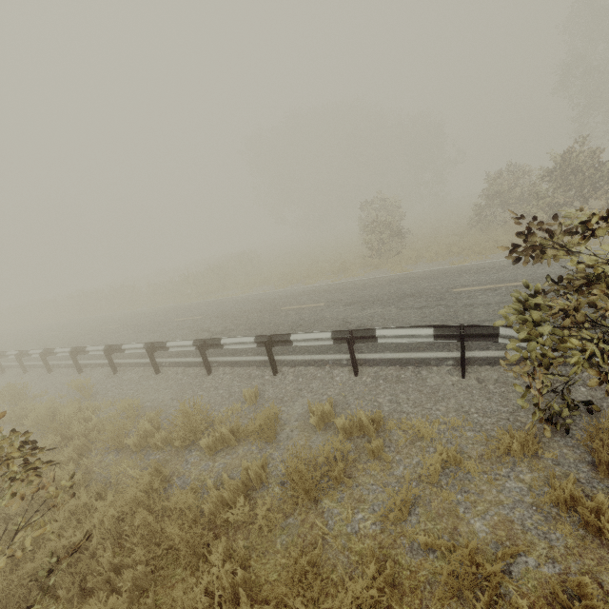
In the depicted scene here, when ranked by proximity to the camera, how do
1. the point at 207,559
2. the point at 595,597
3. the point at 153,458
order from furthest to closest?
the point at 153,458 > the point at 207,559 > the point at 595,597

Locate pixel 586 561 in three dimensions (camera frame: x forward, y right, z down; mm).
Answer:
(2568, 2380, 2171)

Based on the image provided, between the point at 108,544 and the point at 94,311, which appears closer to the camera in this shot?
the point at 108,544

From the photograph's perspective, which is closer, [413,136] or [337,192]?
[413,136]

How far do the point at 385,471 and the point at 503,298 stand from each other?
18.8 ft

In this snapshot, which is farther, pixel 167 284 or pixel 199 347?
pixel 167 284

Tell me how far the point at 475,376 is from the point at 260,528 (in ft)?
13.4

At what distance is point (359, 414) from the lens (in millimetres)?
4504

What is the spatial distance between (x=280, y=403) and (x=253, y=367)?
196 cm

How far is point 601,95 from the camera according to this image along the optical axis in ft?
81.6

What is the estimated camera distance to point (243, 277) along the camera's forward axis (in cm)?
2183

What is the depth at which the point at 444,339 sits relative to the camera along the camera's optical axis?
5484mm

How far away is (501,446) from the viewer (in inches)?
145

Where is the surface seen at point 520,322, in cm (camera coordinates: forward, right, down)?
(341, 242, 20)

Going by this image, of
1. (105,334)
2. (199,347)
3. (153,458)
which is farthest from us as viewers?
(105,334)

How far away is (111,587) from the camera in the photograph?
3.33m

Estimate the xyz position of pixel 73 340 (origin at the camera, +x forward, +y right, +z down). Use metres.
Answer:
(15.32, -11.61, 1.80)

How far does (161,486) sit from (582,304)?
5.47 metres
